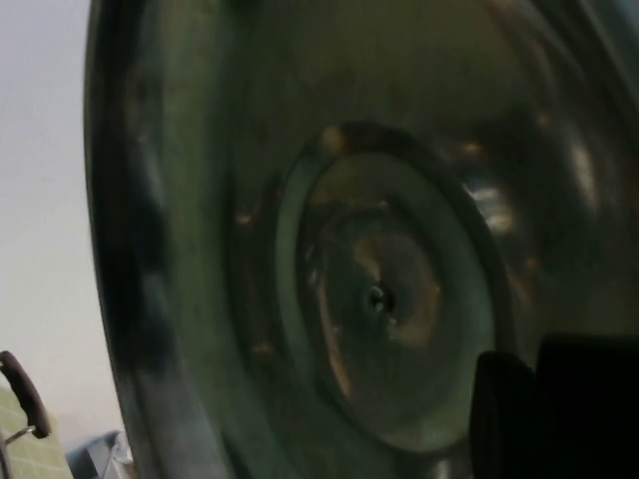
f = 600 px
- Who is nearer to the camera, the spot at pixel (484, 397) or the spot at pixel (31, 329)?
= spot at pixel (484, 397)
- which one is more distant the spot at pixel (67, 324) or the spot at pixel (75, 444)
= spot at pixel (75, 444)
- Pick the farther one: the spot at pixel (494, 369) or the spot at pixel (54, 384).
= spot at pixel (54, 384)
